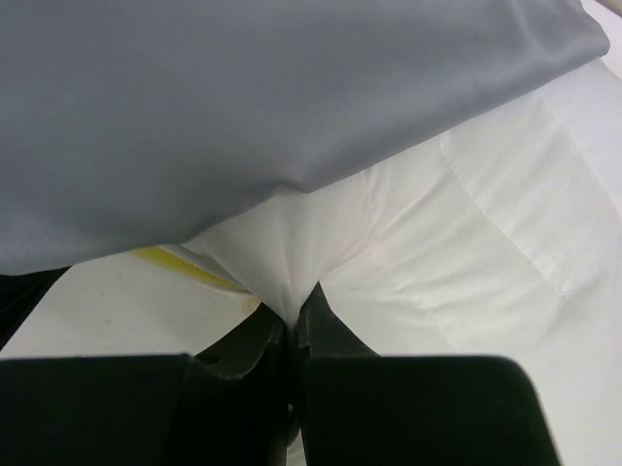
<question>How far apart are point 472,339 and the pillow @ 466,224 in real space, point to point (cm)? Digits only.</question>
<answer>8.0</answer>
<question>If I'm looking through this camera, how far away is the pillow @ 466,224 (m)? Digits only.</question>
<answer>0.275</answer>
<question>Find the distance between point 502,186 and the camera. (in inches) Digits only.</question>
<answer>11.4</answer>
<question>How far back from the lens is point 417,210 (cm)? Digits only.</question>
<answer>26.4</answer>
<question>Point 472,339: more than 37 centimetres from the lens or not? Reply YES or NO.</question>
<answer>NO</answer>
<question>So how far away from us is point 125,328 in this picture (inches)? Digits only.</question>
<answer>11.5</answer>
